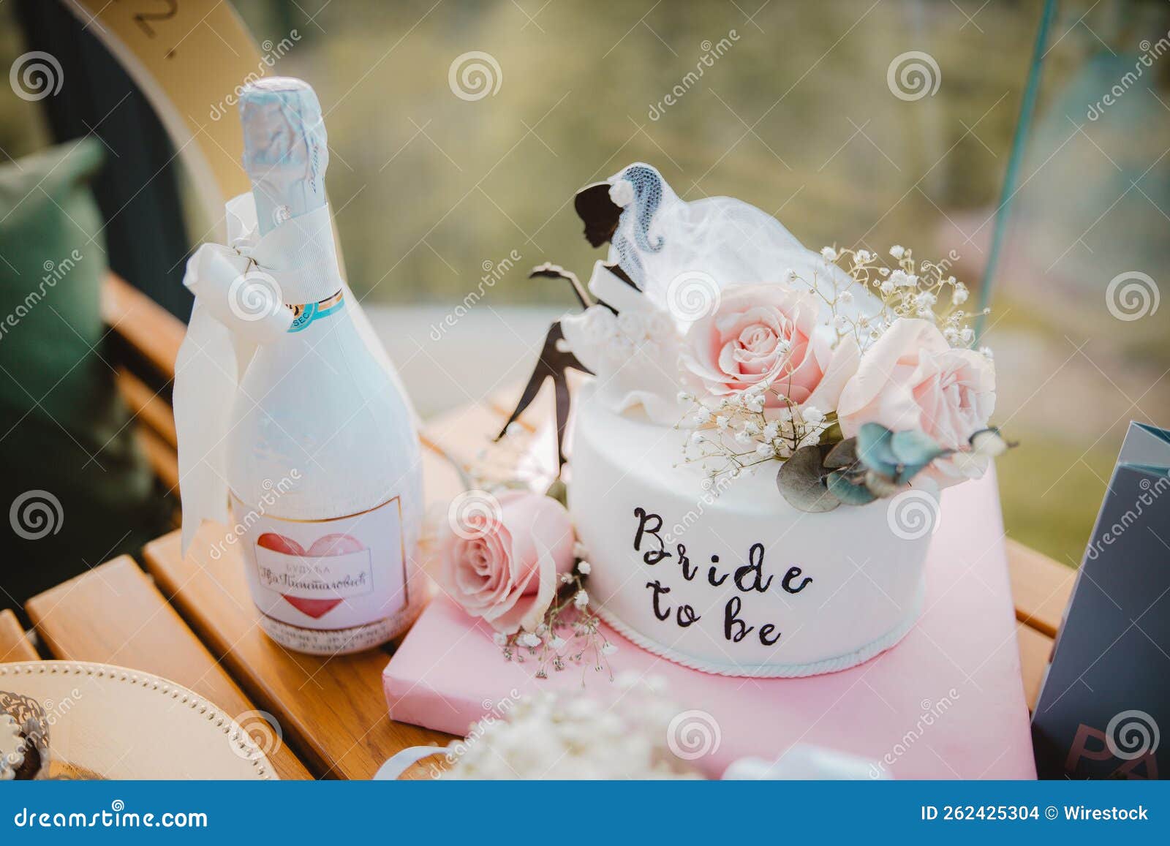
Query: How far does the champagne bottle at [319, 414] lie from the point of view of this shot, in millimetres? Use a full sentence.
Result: The camera sees the champagne bottle at [319, 414] at a depth of 515 millimeters.
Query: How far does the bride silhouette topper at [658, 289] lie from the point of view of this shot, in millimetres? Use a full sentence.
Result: The camera sees the bride silhouette topper at [658, 289] at a depth of 560 millimeters.
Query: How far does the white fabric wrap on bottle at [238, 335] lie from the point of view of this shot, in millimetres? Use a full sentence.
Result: The camera sees the white fabric wrap on bottle at [238, 335] at a depth of 515 millimeters.
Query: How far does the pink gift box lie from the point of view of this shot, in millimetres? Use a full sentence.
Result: The camera sees the pink gift box at a depth of 520 millimeters.
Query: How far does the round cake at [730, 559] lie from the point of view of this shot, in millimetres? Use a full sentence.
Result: The camera sees the round cake at [730, 559] at a depth of 504 millimeters.
